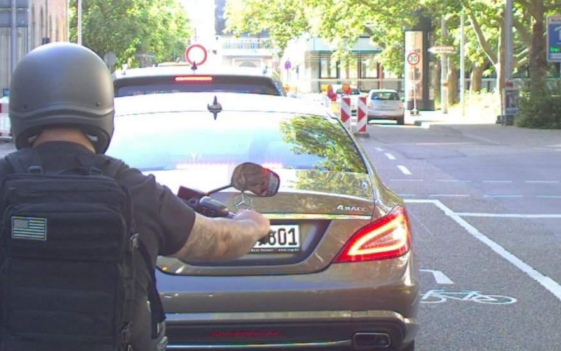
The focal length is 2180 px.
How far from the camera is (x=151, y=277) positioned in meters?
5.04

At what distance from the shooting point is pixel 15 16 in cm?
6462

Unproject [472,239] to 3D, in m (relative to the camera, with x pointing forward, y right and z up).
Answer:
(20.67, 1.82, -0.61)

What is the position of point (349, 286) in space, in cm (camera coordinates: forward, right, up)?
(969, 31, -49)

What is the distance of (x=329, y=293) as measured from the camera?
9.65m

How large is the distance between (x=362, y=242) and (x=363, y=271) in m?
0.16

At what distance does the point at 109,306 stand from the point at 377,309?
4887 mm

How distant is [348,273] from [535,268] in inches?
323

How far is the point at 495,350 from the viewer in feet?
40.6

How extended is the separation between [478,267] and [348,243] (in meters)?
8.02

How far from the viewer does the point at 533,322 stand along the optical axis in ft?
45.2

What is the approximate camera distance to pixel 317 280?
970 centimetres

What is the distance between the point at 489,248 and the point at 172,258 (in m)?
14.9

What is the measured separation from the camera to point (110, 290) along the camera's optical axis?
194 inches

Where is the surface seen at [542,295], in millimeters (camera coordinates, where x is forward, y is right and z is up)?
(15478, 1855, -841)

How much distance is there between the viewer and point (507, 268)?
1769 centimetres

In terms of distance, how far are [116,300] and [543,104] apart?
220 feet

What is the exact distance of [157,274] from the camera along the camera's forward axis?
5.06 m
